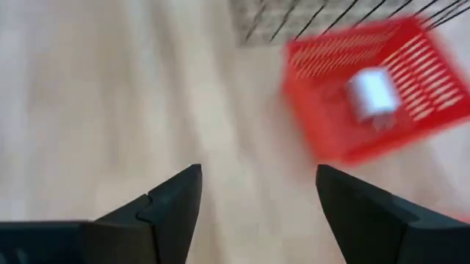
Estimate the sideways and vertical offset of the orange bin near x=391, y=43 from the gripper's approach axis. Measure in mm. right by 153 millimetres / up by 57 millimetres
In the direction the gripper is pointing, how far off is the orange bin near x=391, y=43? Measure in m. 0.169 metres
